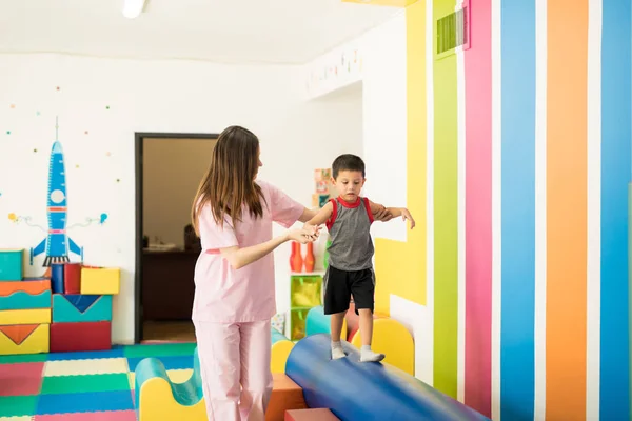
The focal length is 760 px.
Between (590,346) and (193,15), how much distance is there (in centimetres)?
387

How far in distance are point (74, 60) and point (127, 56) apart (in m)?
0.50

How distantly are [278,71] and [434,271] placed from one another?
373cm

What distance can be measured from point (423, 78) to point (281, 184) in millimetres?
3072

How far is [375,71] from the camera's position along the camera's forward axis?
5.80 metres

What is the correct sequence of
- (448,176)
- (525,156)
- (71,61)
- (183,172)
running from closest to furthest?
(525,156), (448,176), (71,61), (183,172)

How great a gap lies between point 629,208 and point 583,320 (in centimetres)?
67

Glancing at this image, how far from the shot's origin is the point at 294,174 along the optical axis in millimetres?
7723

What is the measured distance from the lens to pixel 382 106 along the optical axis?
18.4ft

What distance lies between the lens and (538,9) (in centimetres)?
354

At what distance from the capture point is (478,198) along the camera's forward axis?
405 centimetres

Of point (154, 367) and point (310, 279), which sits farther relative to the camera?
point (310, 279)

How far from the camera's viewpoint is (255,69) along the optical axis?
7.66 meters

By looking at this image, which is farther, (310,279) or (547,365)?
(310,279)

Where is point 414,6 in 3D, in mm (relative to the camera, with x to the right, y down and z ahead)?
(648, -1341, 5008)

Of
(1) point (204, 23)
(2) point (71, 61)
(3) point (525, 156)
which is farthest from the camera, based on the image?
(2) point (71, 61)

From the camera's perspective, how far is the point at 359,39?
6.20m

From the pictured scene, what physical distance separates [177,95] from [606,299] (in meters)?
5.26

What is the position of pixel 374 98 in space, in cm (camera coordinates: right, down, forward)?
(45, -85, 580)

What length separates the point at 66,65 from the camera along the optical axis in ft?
23.9

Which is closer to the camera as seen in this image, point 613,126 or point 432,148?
point 613,126

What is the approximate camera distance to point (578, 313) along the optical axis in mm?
3287

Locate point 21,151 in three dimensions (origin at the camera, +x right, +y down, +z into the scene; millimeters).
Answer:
(-2788, -564, 7207)
